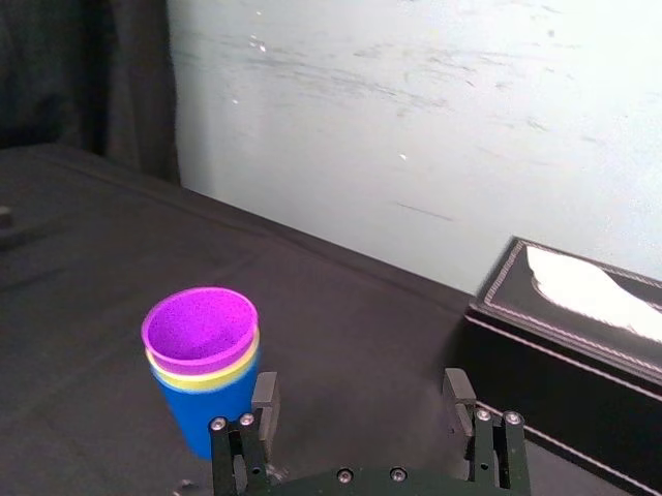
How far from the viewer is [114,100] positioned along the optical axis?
810 millimetres

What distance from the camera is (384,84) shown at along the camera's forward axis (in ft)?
2.185

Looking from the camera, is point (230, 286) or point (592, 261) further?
point (230, 286)

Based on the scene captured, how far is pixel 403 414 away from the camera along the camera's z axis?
314mm

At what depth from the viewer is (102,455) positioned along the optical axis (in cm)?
27.3

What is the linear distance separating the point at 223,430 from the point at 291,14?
74.2 centimetres

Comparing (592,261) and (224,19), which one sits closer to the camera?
(592,261)

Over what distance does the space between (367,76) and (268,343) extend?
1.638 feet

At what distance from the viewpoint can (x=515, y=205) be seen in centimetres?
62.5

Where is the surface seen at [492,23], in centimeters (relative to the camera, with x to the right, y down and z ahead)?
(21.2, -31.2, 54.3)

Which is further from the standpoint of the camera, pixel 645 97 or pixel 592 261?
pixel 645 97

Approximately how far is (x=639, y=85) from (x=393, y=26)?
340 millimetres

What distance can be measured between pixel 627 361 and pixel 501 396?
0.284 ft

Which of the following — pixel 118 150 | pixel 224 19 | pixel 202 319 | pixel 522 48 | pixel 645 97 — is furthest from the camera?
pixel 118 150

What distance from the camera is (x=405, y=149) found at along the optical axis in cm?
69.2

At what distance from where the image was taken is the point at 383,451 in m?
0.287

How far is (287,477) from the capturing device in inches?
10.50

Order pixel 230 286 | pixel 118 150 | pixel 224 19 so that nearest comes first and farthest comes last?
pixel 230 286, pixel 224 19, pixel 118 150

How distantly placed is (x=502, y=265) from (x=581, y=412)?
116 mm

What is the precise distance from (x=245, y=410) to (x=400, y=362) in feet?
0.505

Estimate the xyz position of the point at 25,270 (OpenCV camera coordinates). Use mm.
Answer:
(-338, 17, 440)

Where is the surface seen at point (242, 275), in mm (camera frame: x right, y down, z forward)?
(-103, 23, 455)

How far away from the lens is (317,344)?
0.372m
